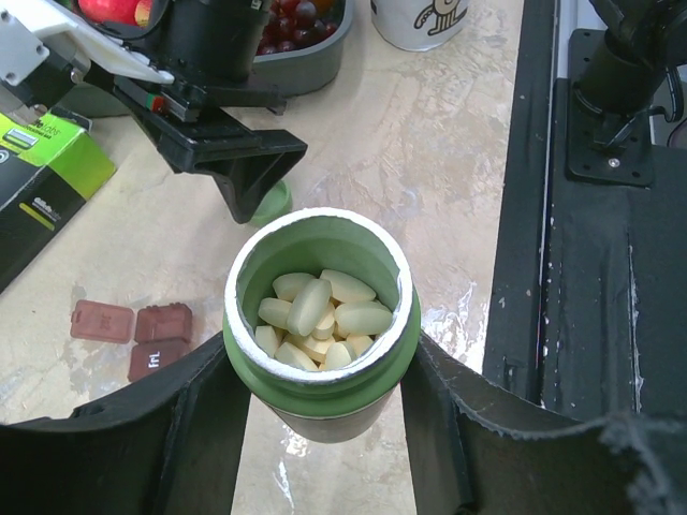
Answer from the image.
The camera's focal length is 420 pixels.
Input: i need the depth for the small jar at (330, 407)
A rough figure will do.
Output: roughly 10 cm
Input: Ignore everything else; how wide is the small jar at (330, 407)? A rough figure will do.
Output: roughly 5 cm
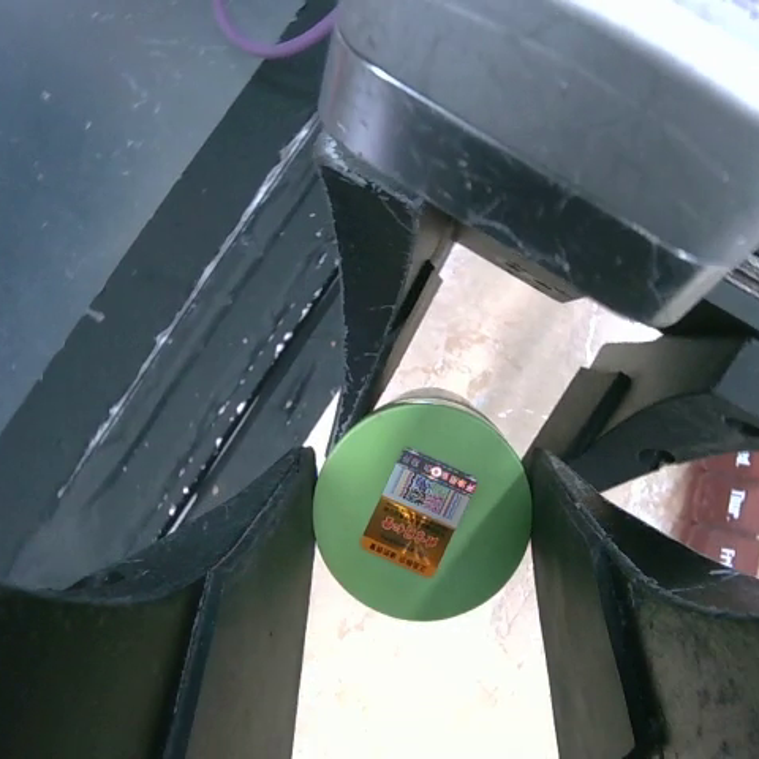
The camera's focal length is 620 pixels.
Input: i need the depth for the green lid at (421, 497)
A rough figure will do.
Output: roughly 14 cm
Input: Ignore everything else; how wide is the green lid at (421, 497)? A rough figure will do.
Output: roughly 5 cm
